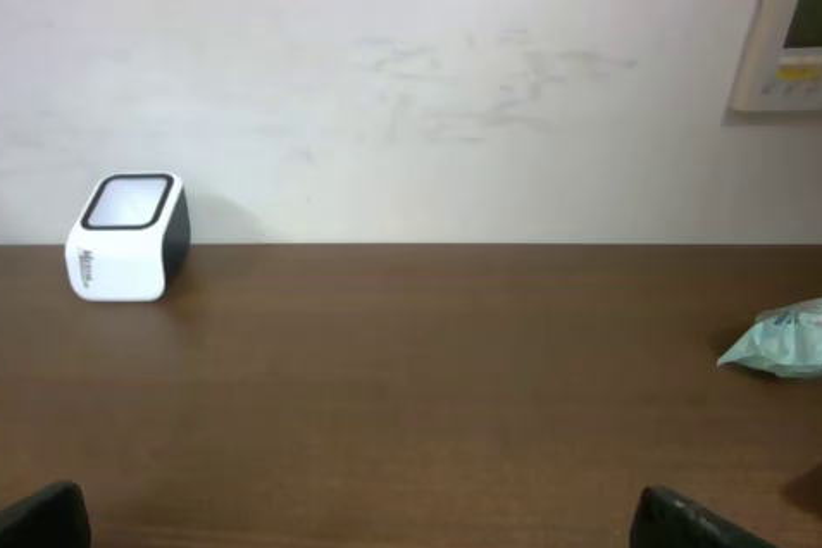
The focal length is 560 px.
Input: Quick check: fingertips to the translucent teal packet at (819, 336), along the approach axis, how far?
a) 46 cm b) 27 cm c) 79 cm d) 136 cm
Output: b
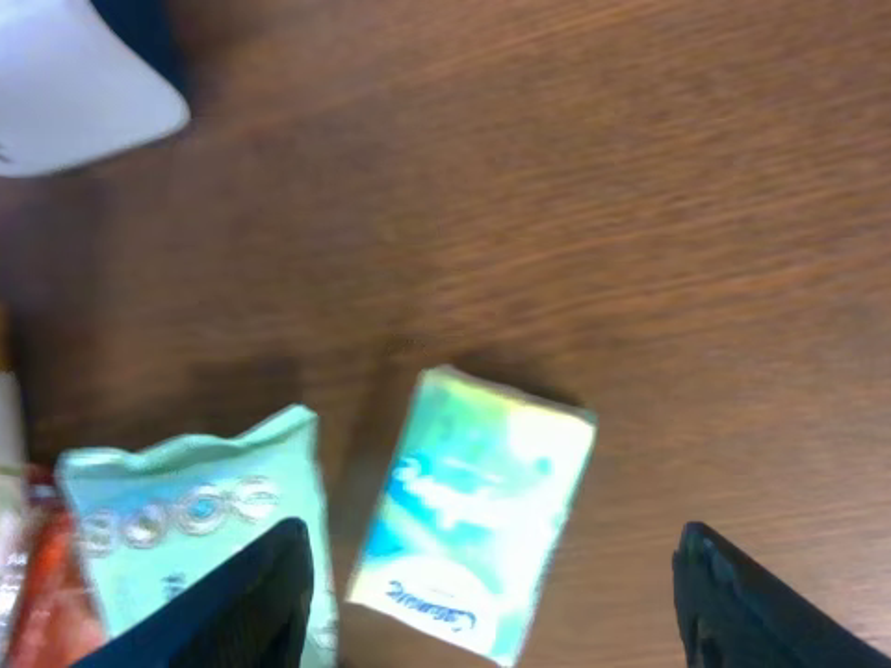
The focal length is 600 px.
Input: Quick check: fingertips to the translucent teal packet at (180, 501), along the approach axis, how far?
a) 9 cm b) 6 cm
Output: b
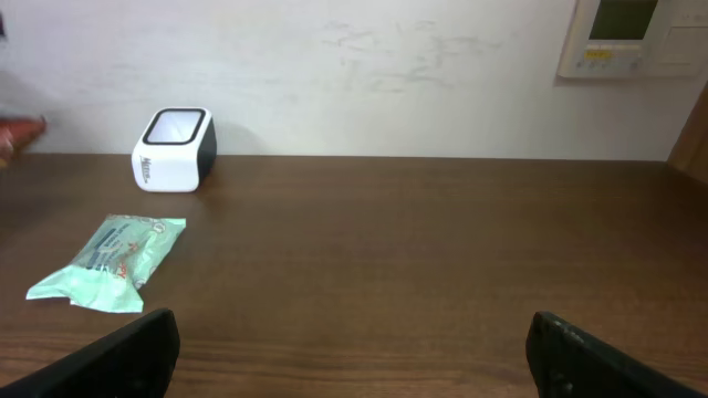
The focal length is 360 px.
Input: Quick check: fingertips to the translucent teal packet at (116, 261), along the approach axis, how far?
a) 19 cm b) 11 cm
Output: a
